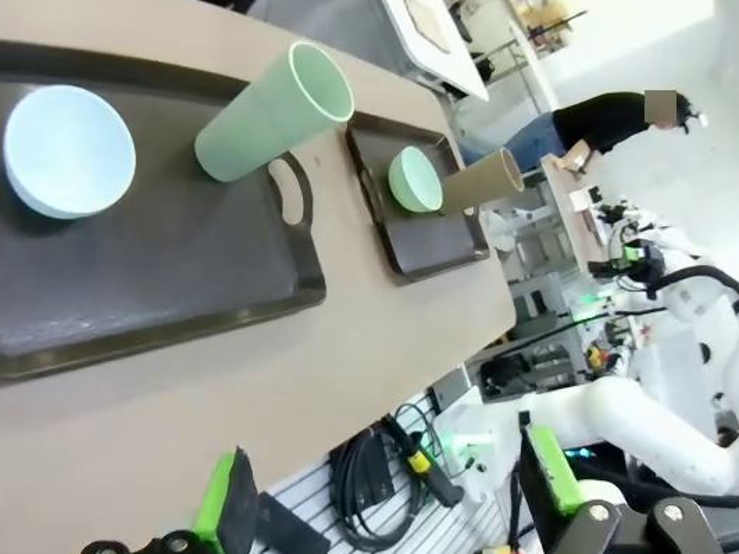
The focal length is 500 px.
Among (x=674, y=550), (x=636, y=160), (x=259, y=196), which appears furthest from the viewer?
(x=636, y=160)

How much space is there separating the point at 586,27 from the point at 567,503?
15.399 feet

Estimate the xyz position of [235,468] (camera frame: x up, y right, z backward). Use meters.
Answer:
(-0.049, -0.034, -0.119)

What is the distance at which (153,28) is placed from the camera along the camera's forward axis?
554 millimetres

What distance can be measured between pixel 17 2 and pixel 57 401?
1.314 ft

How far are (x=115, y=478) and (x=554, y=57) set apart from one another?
4.57 m

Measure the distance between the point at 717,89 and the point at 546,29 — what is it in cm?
164.6

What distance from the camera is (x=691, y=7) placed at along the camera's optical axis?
3.33 m

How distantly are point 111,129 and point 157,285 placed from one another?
0.510ft

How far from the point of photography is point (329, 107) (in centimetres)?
47.9

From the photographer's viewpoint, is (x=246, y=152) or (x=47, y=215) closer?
(x=47, y=215)

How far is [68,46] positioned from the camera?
0.43 m

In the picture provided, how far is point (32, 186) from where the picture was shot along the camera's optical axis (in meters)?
0.33

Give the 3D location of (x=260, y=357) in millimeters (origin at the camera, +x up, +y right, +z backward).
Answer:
(-94, -126, -571)

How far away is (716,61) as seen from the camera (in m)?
3.39

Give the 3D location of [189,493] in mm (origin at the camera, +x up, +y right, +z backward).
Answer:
(-203, -166, -419)

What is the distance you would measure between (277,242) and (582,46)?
4253 millimetres

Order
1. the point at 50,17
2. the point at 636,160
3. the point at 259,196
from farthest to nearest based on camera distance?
1. the point at 636,160
2. the point at 259,196
3. the point at 50,17

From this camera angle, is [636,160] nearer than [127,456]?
No

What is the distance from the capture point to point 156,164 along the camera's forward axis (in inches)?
19.49

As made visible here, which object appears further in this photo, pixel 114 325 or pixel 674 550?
pixel 114 325

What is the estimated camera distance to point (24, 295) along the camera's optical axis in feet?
1.07

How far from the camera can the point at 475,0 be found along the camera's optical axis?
3.86m
